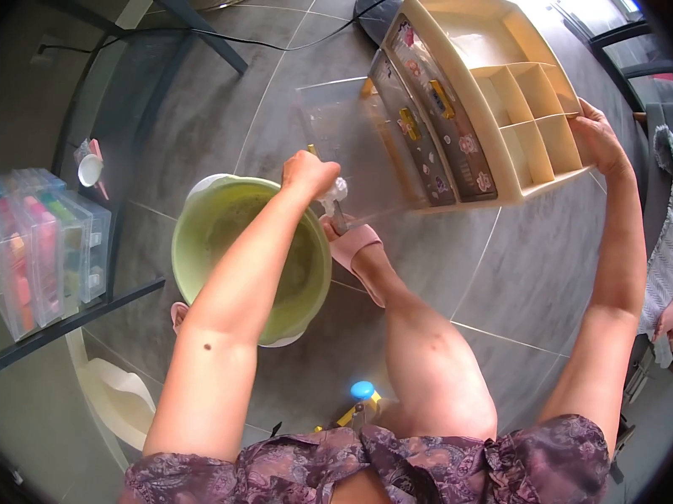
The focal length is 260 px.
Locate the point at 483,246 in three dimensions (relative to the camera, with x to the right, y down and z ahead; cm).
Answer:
(35.3, -1.3, 55.2)

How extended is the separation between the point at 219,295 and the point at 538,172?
359 millimetres

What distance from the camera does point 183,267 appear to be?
0.456 metres

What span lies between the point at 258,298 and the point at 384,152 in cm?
36.4

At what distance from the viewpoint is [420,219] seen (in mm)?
540

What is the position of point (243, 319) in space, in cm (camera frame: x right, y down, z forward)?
(-8.3, 6.0, 21.7)

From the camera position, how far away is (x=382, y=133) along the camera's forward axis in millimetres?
453

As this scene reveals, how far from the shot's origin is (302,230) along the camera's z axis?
522mm

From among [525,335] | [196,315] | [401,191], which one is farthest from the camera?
[525,335]

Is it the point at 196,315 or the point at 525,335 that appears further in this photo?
the point at 525,335

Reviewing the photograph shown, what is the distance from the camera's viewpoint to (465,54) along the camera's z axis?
8.49 inches

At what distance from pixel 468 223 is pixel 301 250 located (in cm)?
38.4

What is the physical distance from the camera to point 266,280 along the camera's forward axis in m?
0.247

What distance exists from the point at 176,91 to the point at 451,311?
0.883 meters

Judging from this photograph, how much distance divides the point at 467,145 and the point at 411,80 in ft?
0.390

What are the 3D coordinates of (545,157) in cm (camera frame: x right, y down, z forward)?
(23.3, -10.5, 20.3)

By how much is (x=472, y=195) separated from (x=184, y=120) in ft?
2.020

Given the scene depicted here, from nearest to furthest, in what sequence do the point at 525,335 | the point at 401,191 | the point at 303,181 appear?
the point at 303,181 → the point at 401,191 → the point at 525,335

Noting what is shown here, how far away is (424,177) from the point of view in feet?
1.211

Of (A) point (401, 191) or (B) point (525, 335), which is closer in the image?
(A) point (401, 191)

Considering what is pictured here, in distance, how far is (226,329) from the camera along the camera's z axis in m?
0.201

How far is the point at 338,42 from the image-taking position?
1.425 feet
